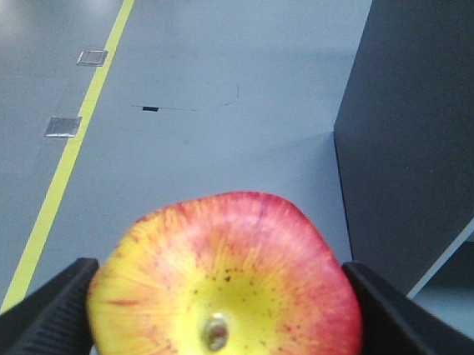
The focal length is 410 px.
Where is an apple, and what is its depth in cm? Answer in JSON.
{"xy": [224, 299], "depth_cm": 10.9}
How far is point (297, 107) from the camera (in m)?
1.649
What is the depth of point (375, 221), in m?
1.071
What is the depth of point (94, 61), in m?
1.855
